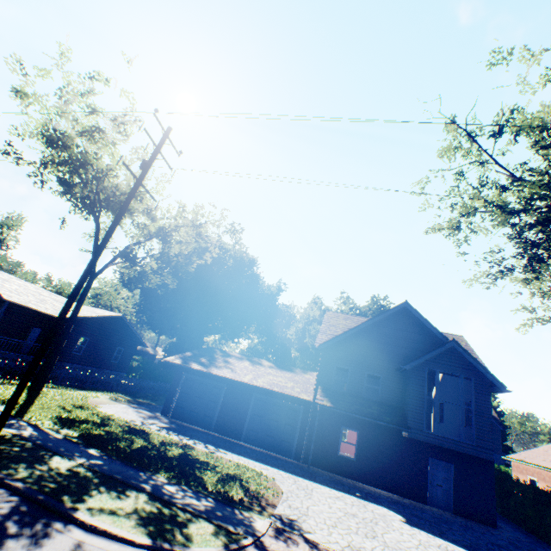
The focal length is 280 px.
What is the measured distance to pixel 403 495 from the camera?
49.6 feet

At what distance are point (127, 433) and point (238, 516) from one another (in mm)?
7394

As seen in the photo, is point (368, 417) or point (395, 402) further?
point (395, 402)

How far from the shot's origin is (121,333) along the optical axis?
3027 cm

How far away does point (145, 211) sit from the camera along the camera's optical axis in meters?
21.4

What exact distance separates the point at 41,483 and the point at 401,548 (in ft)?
33.5

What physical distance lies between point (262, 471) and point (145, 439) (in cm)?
534

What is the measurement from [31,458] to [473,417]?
19305 mm

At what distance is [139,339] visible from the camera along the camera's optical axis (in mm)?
32969

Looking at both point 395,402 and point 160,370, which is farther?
point 160,370

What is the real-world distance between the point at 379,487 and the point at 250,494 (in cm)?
995

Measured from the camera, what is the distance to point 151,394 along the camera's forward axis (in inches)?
1121

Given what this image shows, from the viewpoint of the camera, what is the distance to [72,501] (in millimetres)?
6000

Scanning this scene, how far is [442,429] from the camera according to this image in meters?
22.0

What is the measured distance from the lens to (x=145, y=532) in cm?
563

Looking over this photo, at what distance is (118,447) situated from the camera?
33.2 feet

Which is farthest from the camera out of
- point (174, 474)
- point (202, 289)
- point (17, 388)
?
point (202, 289)

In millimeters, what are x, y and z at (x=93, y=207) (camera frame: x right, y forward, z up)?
(-12558, 19000, 4661)

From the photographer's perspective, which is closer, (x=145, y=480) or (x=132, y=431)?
(x=145, y=480)

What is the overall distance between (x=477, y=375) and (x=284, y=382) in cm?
1163

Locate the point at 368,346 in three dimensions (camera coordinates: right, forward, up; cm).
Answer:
(636, 1875, -483)

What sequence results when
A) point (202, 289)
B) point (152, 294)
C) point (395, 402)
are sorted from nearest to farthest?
point (395, 402) → point (152, 294) → point (202, 289)

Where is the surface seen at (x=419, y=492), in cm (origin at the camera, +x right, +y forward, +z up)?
(788, 1505, -1183)
